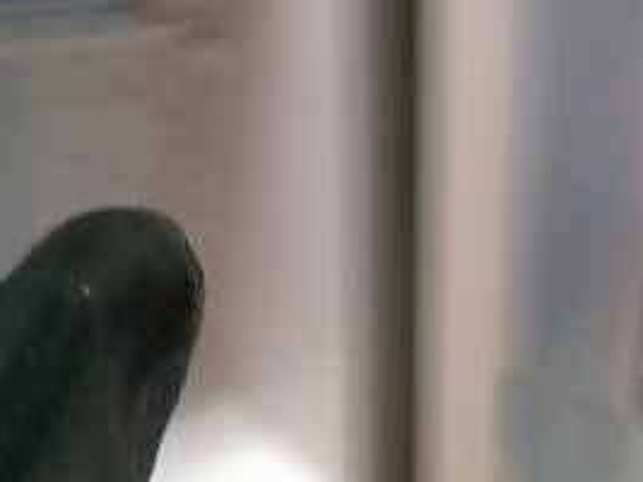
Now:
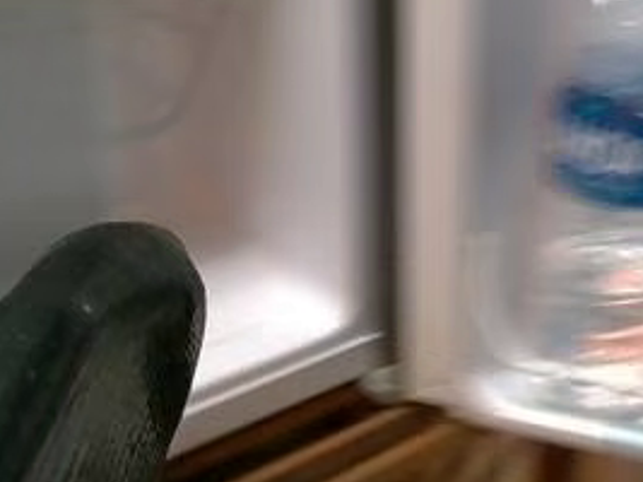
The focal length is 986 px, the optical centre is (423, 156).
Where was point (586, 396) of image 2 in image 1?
out of view
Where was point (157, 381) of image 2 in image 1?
on the gripper
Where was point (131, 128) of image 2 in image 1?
hidden
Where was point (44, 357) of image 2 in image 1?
on the gripper
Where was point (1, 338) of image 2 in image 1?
on the gripper
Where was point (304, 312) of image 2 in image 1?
out of view
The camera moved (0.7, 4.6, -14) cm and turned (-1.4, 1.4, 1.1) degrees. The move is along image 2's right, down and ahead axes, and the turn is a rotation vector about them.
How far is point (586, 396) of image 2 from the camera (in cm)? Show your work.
Match in image 1: out of view, so can't triangulate
Depth ≈ 40.4 cm
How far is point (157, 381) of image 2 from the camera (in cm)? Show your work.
Match in image 1: it moves with the camera, so can't triangulate
Depth ≈ 8.8 cm
